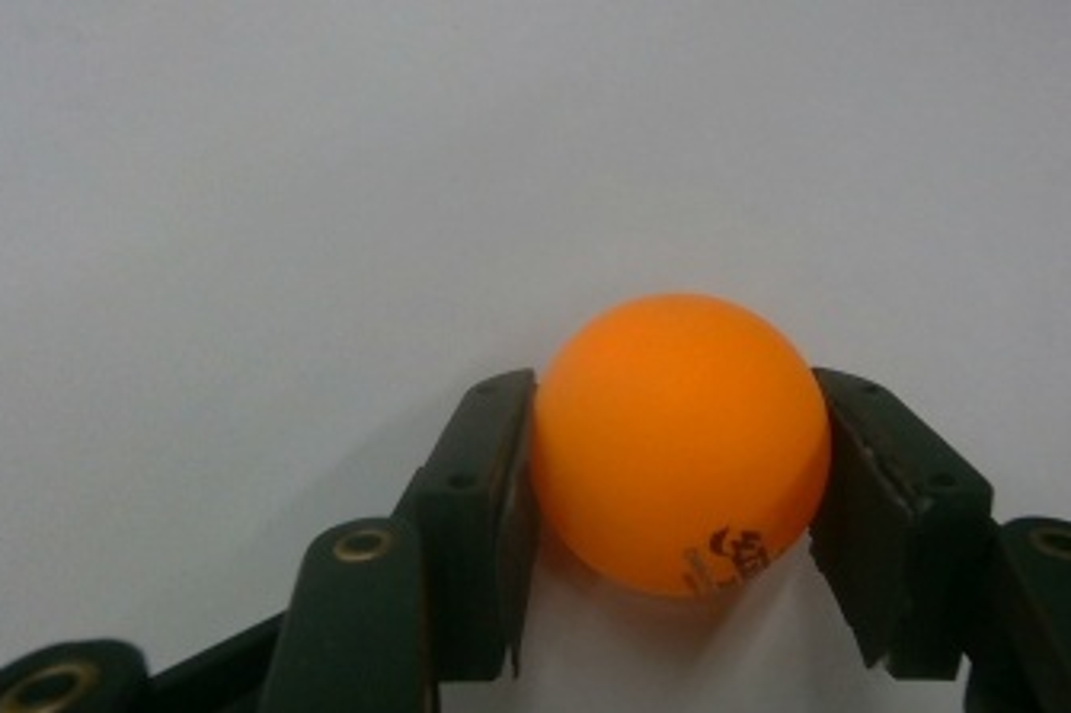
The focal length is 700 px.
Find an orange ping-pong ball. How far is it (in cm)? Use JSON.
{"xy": [679, 442], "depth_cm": 6.7}
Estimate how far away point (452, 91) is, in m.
0.158
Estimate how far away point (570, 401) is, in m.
0.074
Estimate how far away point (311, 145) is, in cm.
14.4
